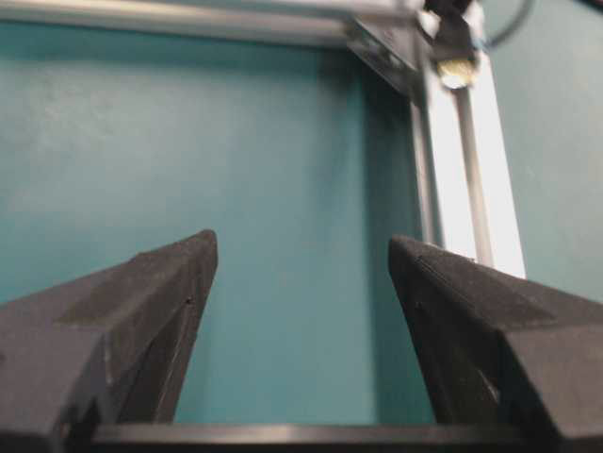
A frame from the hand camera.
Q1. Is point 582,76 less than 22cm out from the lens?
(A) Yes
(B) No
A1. B

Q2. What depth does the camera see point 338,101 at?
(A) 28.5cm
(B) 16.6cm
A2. A

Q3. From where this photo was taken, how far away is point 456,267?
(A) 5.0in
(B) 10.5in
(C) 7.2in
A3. A

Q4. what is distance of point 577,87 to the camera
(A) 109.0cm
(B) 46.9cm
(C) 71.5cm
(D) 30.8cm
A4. D

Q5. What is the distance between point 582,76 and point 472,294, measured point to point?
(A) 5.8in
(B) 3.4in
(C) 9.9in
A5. C

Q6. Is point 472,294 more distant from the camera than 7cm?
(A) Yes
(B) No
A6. A

